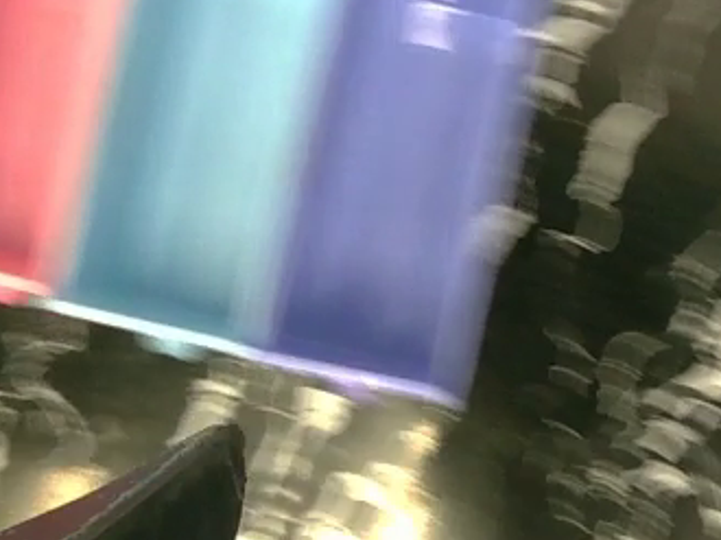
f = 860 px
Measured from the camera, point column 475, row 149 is 38 cm away.
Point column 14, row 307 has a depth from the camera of 41 cm.
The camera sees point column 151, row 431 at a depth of 40 cm.
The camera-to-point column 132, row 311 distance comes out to 34 cm.
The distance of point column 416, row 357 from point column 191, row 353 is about 10 cm.
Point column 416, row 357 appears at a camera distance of 38 cm.
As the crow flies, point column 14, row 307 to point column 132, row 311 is 9 cm.
